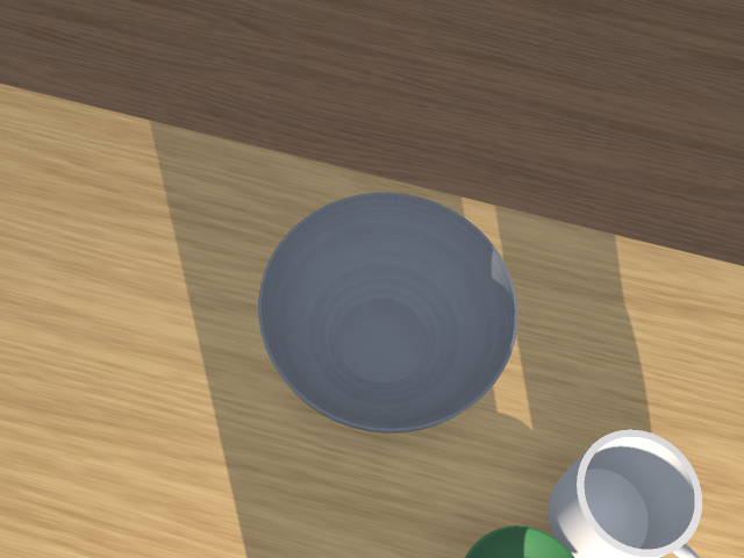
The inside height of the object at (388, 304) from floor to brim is 7.2 centimeters.
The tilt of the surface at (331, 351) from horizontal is 37°.
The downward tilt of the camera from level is 64°.
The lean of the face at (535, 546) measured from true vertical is 36°.
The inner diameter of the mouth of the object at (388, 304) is 18.6 centimeters.
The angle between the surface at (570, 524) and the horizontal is 89°.
